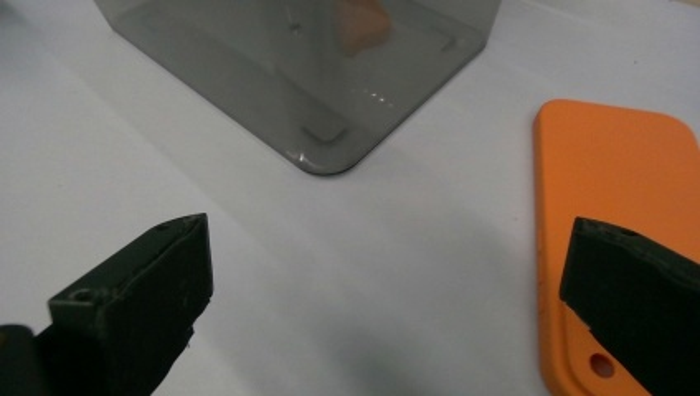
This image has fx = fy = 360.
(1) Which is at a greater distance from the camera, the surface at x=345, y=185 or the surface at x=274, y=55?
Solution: the surface at x=274, y=55
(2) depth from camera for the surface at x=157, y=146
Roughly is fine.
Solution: 8 in
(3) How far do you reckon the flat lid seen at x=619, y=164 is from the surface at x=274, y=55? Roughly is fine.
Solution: 8 in
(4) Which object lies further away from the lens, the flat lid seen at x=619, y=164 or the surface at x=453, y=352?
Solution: the flat lid seen at x=619, y=164
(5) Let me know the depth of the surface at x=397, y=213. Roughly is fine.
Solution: 7 in
